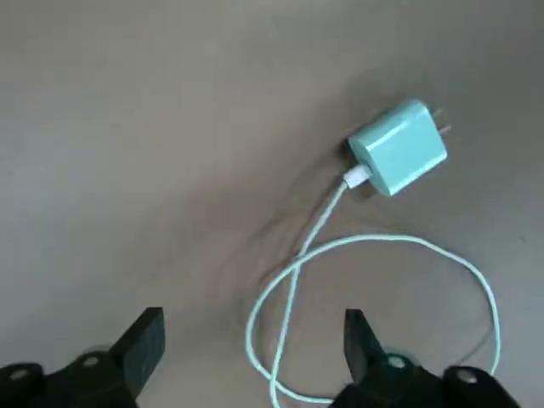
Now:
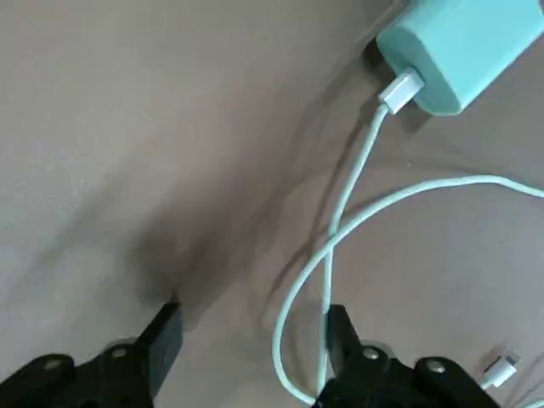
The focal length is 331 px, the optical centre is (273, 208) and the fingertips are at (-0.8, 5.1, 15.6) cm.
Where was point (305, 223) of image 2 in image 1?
[283, 247]
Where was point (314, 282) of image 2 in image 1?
[283, 286]
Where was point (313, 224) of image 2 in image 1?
[289, 247]
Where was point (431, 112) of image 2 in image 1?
[378, 190]
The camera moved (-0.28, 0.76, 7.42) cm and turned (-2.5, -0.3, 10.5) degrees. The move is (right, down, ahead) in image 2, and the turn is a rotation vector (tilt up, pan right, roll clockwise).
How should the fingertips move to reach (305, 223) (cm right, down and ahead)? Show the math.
Same point in image 1: (283, 247)
Lens distortion: small
Without the rotation = (283, 247) rotated by (2.5, 0.3, -10.5) degrees = (290, 230)
Parallax in x = 290 - 305 = -15 px
Pixels from centre = 290 - 273 = 17 px
Depth = (focal length * move right - pixels from centre * move ahead) / parallax = (331 * (-0.28) - 17 * 7.42) / (-15) = (-92.68 - 126.14) / (-15) = -218.82 / (-15) = 14.6 cm
Right of the camera = (x - centre x) * depth / focal length = (305 - 273) * 14.6 / 331 = 1.4 cm
Down from the camera = (y - centre y) * depth / focal length = (223 - 208) * 14.6 / 331 = 0.7 cm
From the fingertips = (right, down, depth) - fingertips = (1.4, 0.7, 14.6) - (-0.8, 5.1, 15.6) = (2.2, -4.4, -1.0) cm
Between the fingers? no
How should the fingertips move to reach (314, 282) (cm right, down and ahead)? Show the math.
Same point in image 1: (283, 286)
Lens distortion: small
Without the rotation = (283, 286) rotated by (2.5, 0.3, -10.5) degrees = (297, 268)
Parallax in x = 297 - 314 = -17 px
Pixels from centre = 297 - 273 = 24 px
Depth = (focal length * move right - pixels from centre * move ahead) / parallax = (331 * (-0.28) - 24 * 7.42) / (-17) = (-92.68 - 178.08) / (-17) = -270.76 / (-17) = 15.9 cm
Right of the camera = (x - centre x) * depth / focal length = (314 - 273) * 15.9 / 331 = 2.0 cm
Down from the camera = (y - centre y) * depth / focal length = (282 - 208) * 15.9 / 331 = 3.6 cm
From the fingertips = (right, down, depth) - fingertips = (2.0, 3.6, 15.9) - (-0.8, 5.1, 15.6) = (2.8, -1.5, 0.3) cm
Between the fingers? maybe
